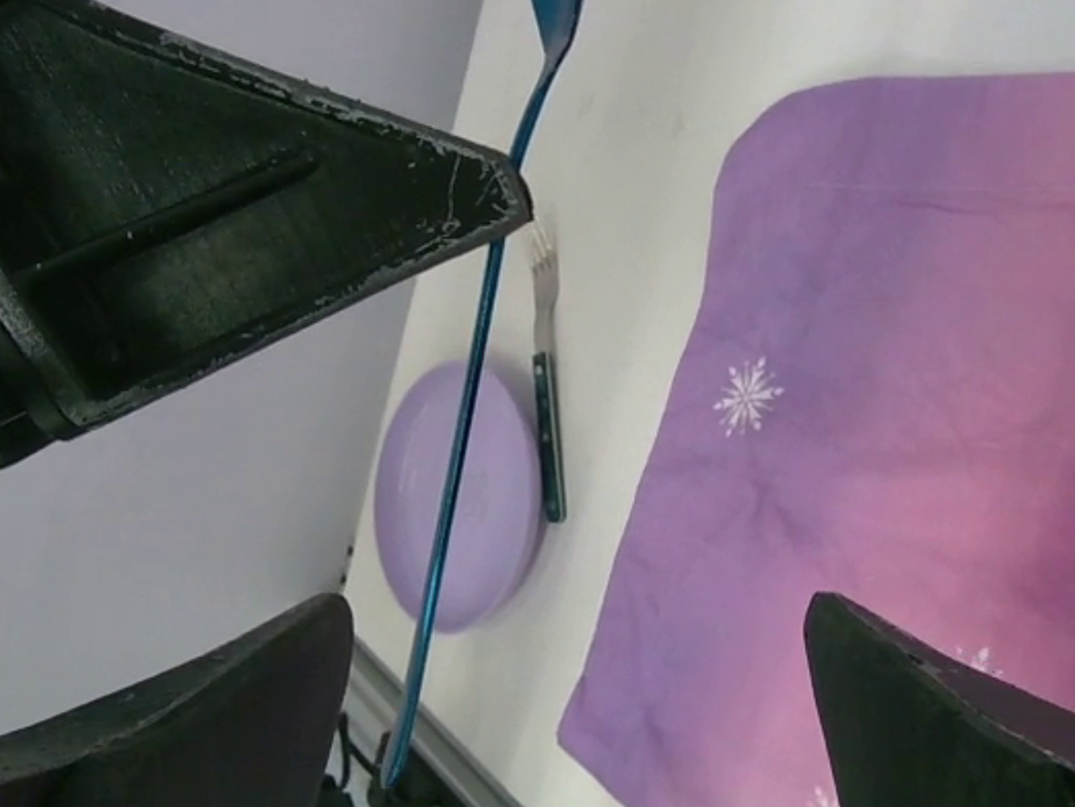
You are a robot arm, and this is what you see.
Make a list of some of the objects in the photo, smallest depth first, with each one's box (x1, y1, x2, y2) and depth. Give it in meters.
fork with black handle: [531, 222, 568, 523], 0.562 m
purple plate: [373, 362, 542, 632], 0.574 m

